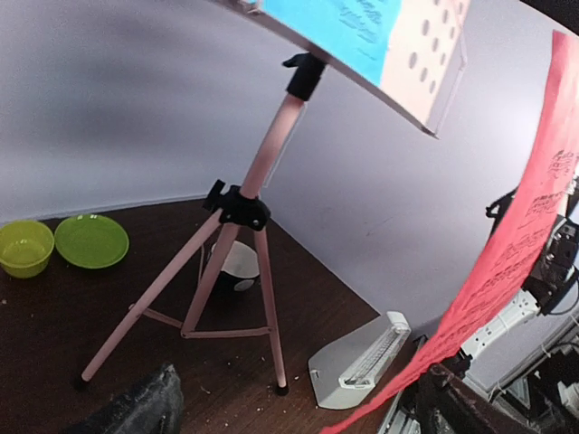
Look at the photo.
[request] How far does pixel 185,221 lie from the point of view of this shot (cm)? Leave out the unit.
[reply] 71.2
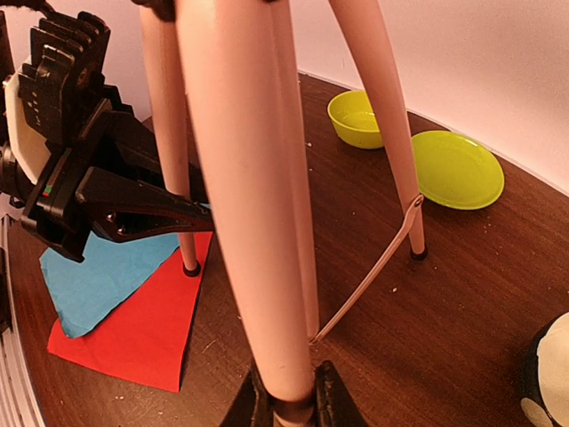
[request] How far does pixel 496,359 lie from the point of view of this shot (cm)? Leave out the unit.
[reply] 21.9
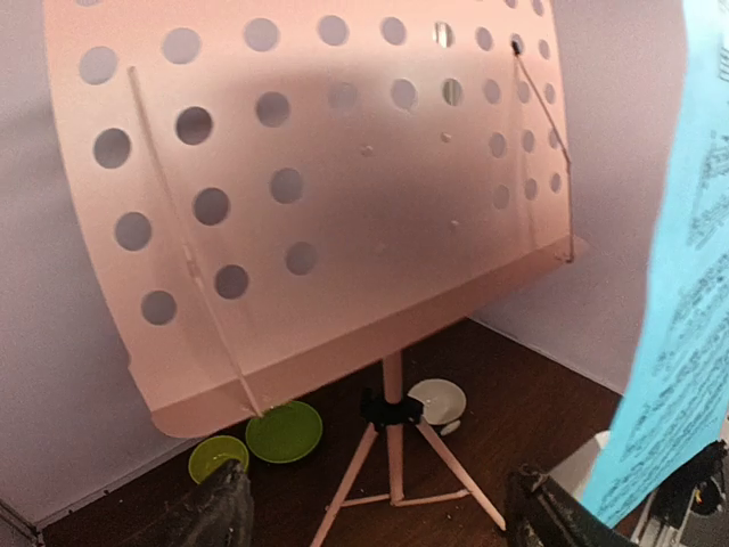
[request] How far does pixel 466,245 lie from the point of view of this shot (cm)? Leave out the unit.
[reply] 28.6
